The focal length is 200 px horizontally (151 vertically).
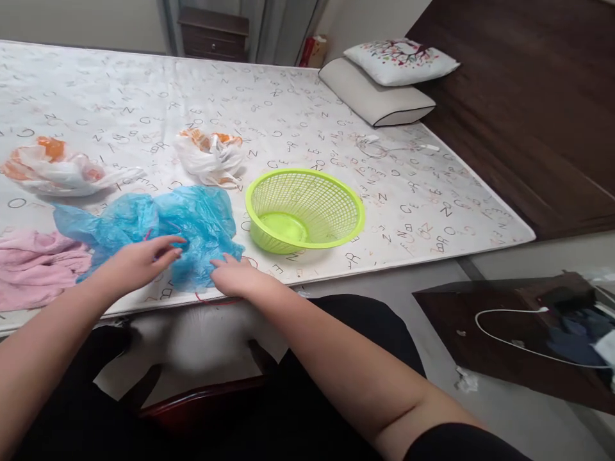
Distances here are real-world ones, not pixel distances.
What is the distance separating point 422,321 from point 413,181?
87.1cm

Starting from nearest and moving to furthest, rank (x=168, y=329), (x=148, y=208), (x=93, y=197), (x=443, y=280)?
1. (x=148, y=208)
2. (x=93, y=197)
3. (x=168, y=329)
4. (x=443, y=280)

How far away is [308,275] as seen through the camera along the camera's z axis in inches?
22.76

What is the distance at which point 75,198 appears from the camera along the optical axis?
401 mm

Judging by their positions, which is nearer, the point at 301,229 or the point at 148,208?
the point at 148,208

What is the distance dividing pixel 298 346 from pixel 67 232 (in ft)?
1.674

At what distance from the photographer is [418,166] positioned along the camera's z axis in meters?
1.071

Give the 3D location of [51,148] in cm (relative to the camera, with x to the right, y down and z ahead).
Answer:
(-58.7, -25.9, 32.1)

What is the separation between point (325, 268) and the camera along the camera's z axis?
609mm

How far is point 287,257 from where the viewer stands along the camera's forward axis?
0.583m

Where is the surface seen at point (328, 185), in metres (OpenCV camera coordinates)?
(0.044, -0.141, 0.507)

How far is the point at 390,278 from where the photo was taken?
4.018 feet

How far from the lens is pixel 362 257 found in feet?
2.255

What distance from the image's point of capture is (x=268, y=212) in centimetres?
60.6

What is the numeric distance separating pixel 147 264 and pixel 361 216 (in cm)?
41.7

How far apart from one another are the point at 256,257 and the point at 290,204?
0.746ft

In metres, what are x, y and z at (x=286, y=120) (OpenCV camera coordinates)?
(-0.097, -0.649, 0.897)

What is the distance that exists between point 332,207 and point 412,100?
0.989m

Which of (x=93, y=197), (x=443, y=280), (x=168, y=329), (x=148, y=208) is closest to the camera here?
(x=148, y=208)

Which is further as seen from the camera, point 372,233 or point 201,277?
point 372,233

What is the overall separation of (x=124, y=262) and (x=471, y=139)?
4.861ft

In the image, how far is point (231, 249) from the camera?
0.479m

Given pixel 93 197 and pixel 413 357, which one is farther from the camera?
pixel 93 197
